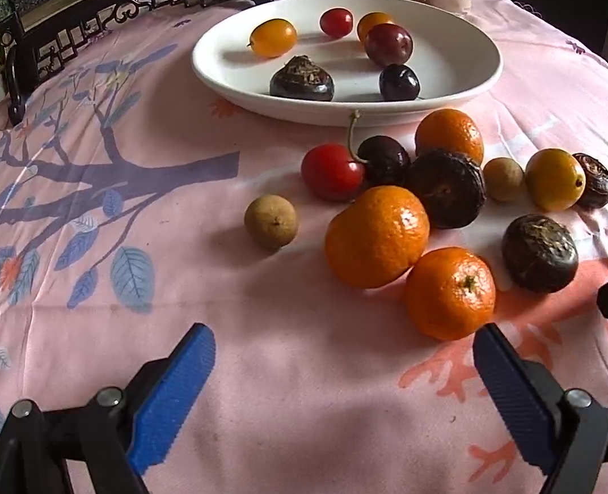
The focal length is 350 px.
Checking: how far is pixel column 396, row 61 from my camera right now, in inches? 9.4
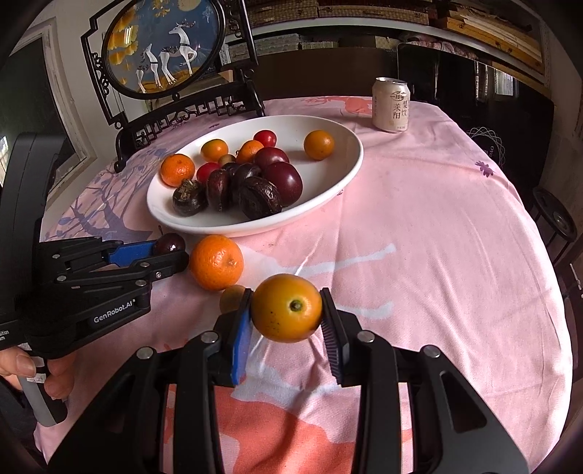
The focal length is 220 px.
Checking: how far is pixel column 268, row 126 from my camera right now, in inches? 12.7
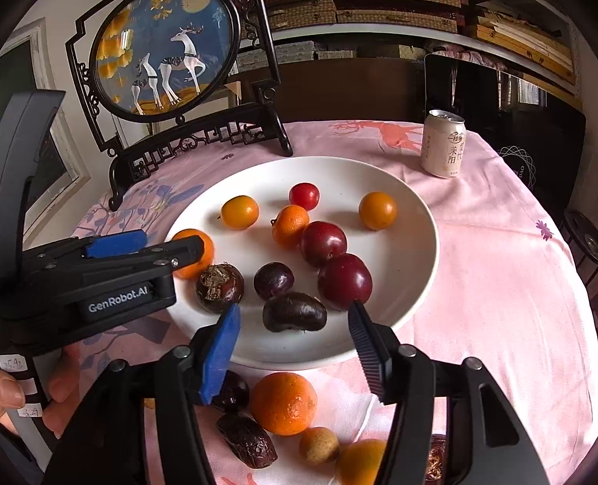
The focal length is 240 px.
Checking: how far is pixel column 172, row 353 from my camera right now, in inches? 2.8
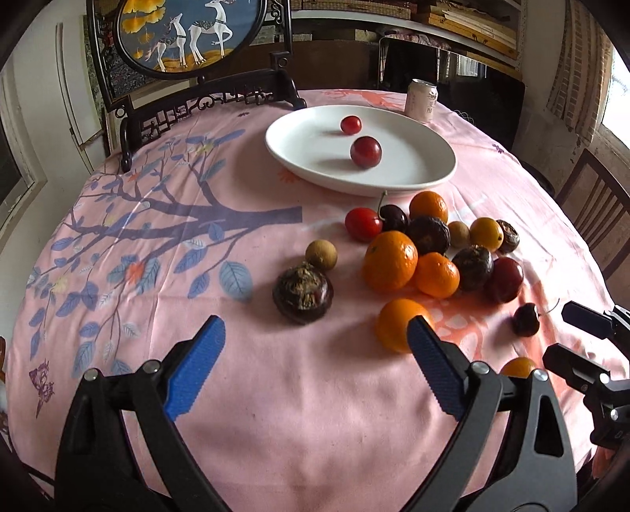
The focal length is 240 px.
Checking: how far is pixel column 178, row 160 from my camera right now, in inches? 12.6
